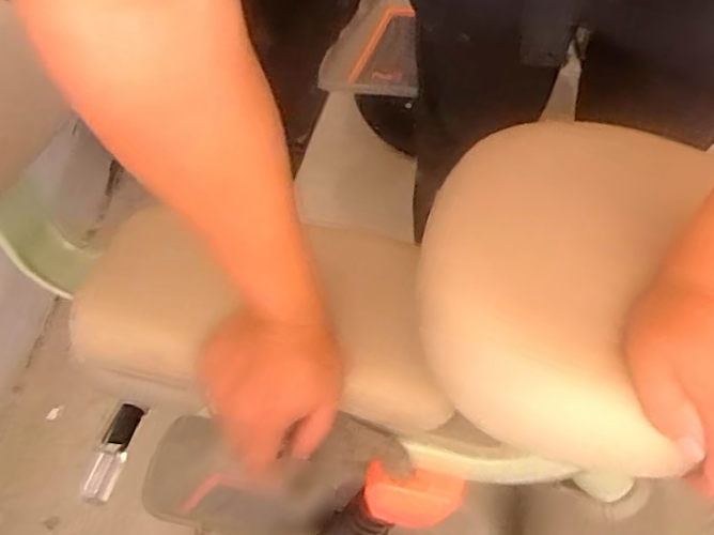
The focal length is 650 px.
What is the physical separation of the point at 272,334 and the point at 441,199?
15.0cm

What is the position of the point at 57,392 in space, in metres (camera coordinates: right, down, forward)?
(-0.516, 0.214, 1.114)

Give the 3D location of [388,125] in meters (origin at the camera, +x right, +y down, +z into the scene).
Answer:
(0.061, -0.276, 1.260)

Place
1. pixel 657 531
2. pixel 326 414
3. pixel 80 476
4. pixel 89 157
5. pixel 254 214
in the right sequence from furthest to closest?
1. pixel 89 157
2. pixel 80 476
3. pixel 657 531
4. pixel 326 414
5. pixel 254 214

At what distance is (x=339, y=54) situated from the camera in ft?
3.67

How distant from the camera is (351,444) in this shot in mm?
495

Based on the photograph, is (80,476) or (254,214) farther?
(80,476)

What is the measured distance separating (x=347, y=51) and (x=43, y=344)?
73.0 cm

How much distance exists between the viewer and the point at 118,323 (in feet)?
1.73

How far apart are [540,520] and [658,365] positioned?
0.40 m

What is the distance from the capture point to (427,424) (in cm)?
49.4

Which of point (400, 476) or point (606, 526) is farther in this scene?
point (606, 526)

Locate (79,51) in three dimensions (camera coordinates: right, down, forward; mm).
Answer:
(-115, -89, 268)

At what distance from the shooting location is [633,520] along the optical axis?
612 millimetres

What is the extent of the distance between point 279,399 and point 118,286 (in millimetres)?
192

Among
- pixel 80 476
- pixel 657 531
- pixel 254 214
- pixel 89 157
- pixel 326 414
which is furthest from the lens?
pixel 89 157

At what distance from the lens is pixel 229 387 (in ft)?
1.45

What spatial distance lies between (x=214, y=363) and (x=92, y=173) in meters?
0.96

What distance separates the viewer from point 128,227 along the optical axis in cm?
56.7

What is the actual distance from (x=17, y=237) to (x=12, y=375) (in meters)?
0.63

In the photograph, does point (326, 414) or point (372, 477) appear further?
point (372, 477)

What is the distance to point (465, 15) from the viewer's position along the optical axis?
1.833 feet

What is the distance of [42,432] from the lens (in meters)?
1.06
